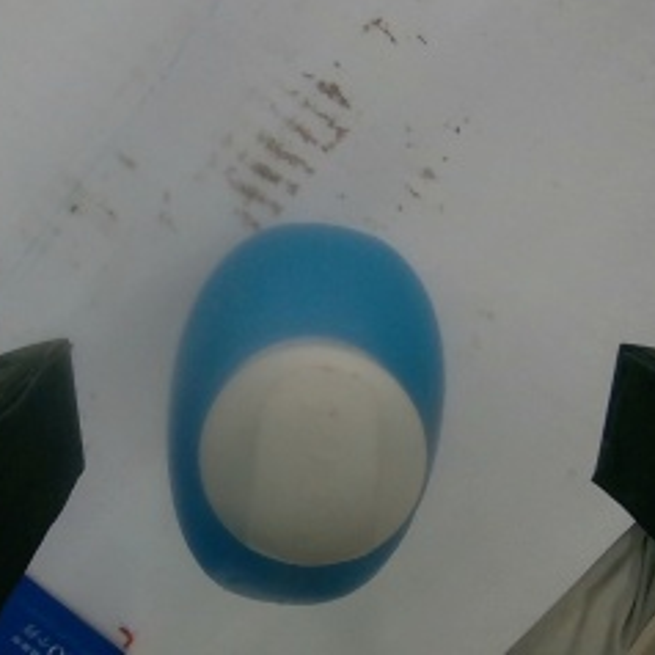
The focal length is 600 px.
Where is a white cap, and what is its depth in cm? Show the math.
Position in the image: (312, 436)
Opposite edges: (233, 377), (389, 532)
Apparent size = sqrt((389 - 233)^2 + (532 - 377)^2) = 220 px
True size ≈ 3.1 cm
Distance from the camera = focal length * true size / apparent size = 600 * 3.1 / 220 = 8.5 cm
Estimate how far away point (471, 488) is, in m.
0.280
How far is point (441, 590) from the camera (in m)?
0.286
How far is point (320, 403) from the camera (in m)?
0.080
